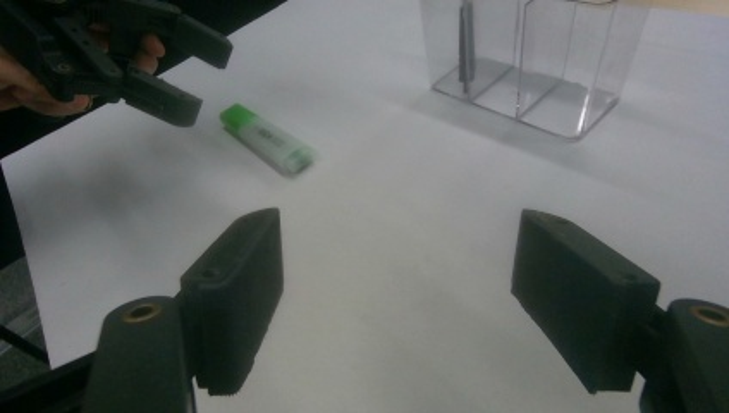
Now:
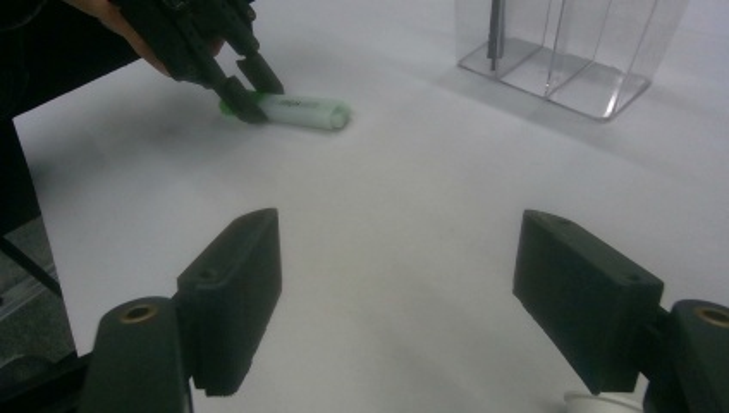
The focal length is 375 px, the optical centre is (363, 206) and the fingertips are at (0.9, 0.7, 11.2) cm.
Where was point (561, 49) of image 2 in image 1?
[527, 67]
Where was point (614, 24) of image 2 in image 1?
[579, 40]
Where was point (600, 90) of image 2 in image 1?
[571, 109]
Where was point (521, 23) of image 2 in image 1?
[491, 42]
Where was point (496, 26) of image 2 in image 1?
[465, 49]
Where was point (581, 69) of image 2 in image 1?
[552, 88]
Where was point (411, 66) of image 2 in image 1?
[386, 91]
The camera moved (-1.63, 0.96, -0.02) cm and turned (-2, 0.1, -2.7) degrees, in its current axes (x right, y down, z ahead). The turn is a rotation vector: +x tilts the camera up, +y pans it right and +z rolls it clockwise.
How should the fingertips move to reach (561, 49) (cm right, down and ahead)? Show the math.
Same point in image 1: (527, 67)
Lens distortion: small
Corrected for the turn = (527, 67) rotated by (2, -0.1, 2.7) degrees = (535, 60)
Parallax in x = 535 - 561 = -26 px
Pixels from centre = 535 - 363 = 172 px
Depth = (focal length * move right - pixels from centre * move ahead) / parallax = (375 * (-1.63) - 172 * (-0.02)) / (-26) = (-611.25 - (-3.44)) / (-26) = -607.81 / (-26) = 23.4 cm
Right of the camera = (x - centre x) * depth / focal length = (561 - 363) * 23.4 / 375 = 12.4 cm
Down from the camera = (y - centre y) * depth / focal length = (49 - 206) * 23.4 / 375 = -9.8 cm
From the fingertips = (right, down, depth) - fingertips = (12.4, -9.8, 23.4) - (0.9, 0.7, 11.2) = (11.5, -10.5, 12.2) cm
Between the fingers? no
